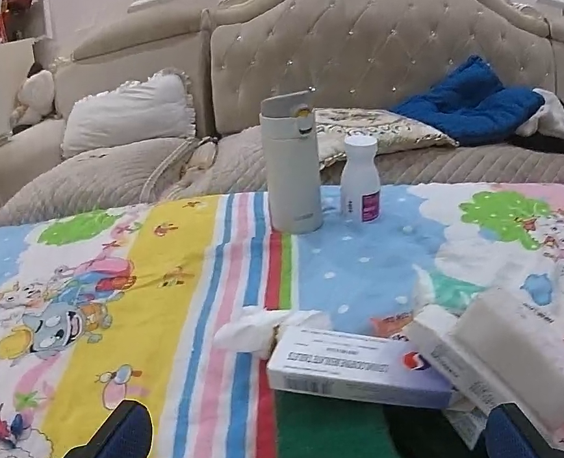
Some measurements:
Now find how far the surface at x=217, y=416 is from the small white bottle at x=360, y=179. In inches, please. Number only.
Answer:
12.7
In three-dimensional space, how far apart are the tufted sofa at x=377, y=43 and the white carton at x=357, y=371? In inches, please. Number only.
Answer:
57.8
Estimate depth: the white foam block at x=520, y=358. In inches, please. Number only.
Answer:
6.8
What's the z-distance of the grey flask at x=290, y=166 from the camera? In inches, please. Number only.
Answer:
17.6
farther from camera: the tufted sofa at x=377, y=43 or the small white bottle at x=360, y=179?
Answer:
tufted sofa
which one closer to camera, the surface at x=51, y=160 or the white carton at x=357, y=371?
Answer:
white carton at x=357, y=371
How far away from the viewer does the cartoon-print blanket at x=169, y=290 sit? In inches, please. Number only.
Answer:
15.5
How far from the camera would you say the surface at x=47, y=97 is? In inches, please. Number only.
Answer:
67.4
